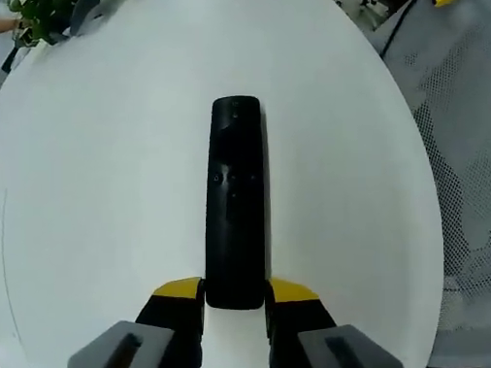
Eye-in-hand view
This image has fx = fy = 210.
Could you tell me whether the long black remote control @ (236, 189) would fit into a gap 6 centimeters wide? yes
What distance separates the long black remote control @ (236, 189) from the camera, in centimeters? ~12.7 centimeters
